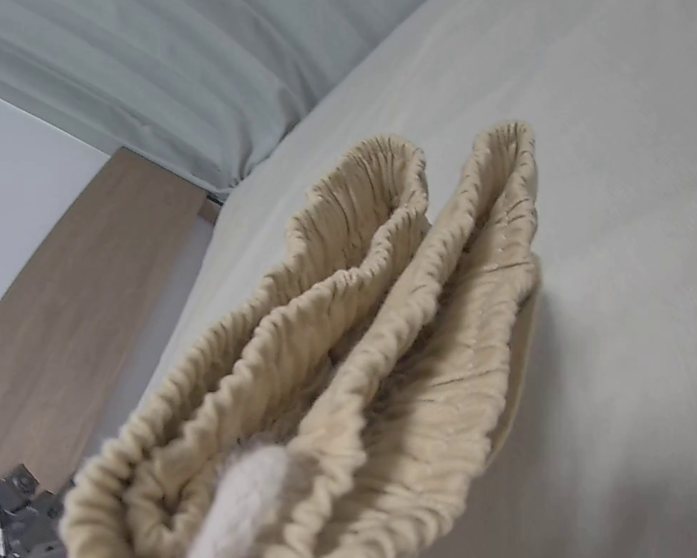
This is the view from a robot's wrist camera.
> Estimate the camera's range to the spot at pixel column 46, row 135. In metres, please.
Maybe 1.051 metres.
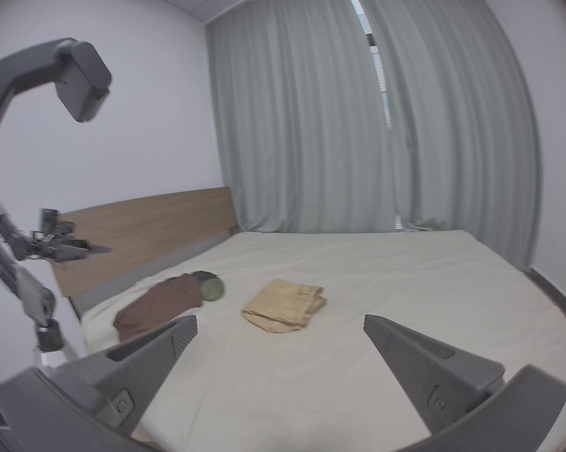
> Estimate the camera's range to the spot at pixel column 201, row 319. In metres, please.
Maybe 0.573 metres.
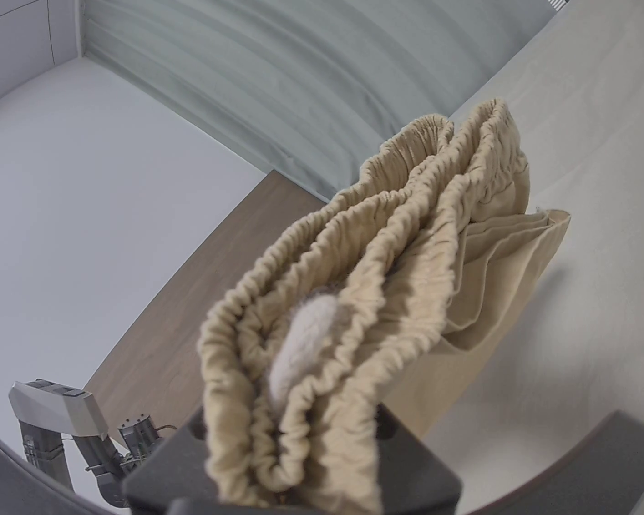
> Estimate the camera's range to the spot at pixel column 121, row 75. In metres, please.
Maybe 1.005 metres.
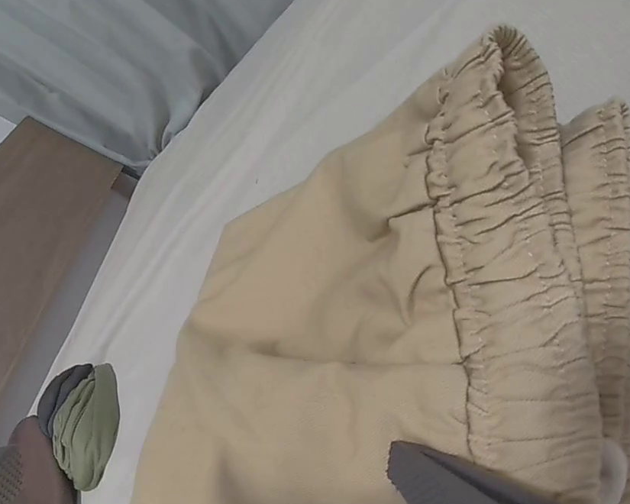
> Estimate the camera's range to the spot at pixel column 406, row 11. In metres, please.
Maybe 0.328 metres.
